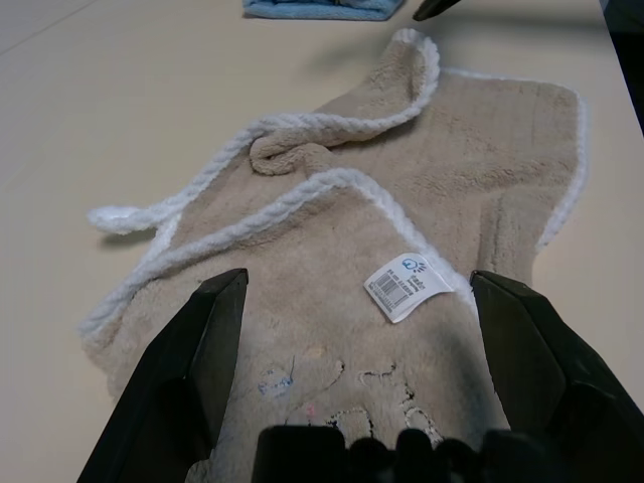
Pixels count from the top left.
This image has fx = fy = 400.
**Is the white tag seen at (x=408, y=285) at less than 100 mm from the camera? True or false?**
false

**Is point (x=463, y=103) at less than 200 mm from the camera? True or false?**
false

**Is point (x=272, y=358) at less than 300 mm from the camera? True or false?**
true

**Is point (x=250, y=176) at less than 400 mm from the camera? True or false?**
true

